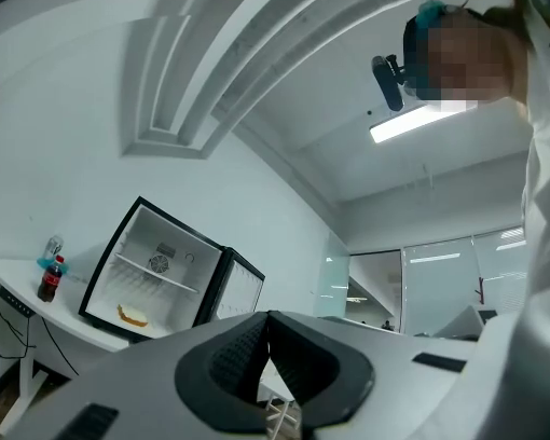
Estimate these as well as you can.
deeper object, point x=348, y=155 vs point x=210, y=181: Point x=348, y=155.
point x=228, y=191 camera distance: 1.38 metres.
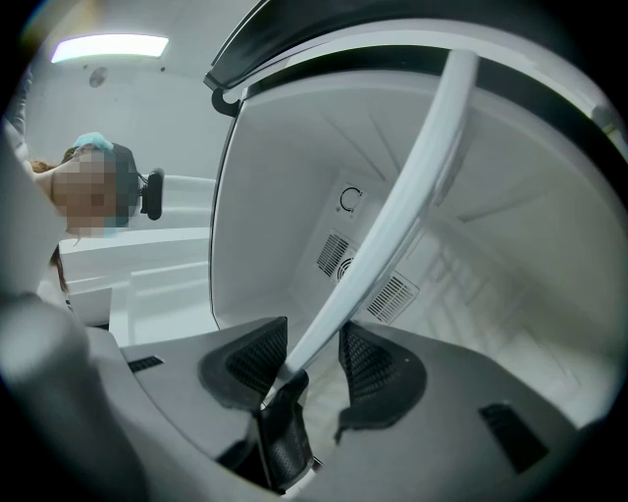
deeper object, point x=256, y=352 vs point x=242, y=255: Point x=242, y=255.
point x=301, y=314 camera distance: 0.36 metres.
